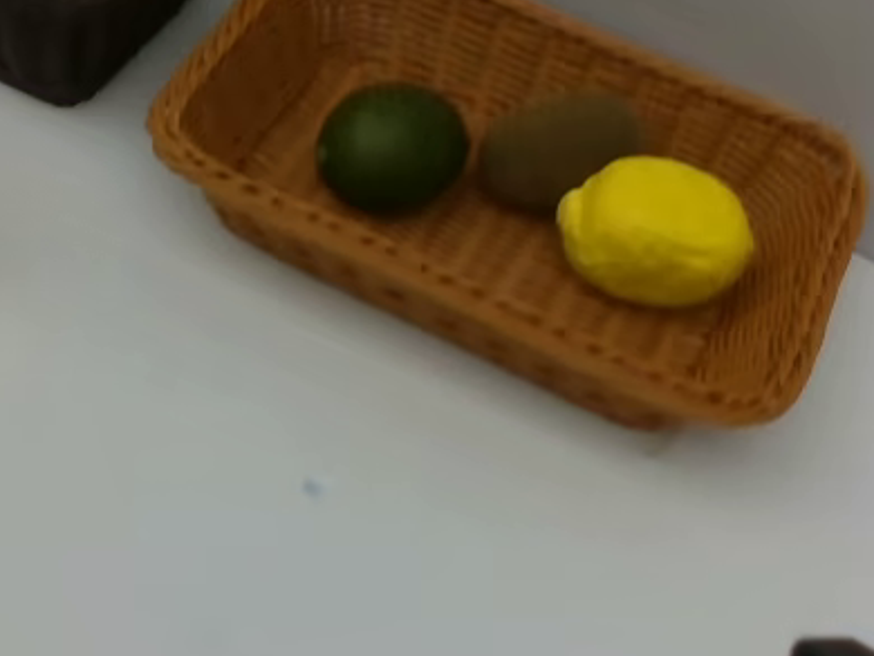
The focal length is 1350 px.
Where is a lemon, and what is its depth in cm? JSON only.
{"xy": [653, 231], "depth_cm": 58.6}
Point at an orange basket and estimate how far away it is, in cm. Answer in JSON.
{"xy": [350, 10], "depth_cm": 69.4}
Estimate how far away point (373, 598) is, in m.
0.544
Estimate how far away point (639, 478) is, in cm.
60.3
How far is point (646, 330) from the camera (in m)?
0.638
